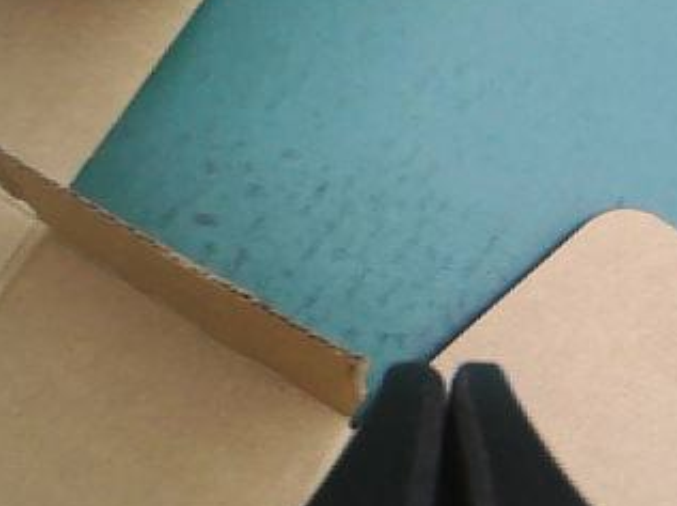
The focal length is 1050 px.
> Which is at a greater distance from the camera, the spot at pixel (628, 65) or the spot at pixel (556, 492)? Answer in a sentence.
The spot at pixel (628, 65), it's more distant.
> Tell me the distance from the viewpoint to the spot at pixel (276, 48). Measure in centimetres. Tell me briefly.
Roughly 29.8 centimeters from the viewpoint.
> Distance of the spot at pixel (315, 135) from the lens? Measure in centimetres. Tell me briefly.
29.8 centimeters from the camera.
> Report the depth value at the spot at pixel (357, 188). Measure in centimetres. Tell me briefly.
Approximately 29.7 centimeters.
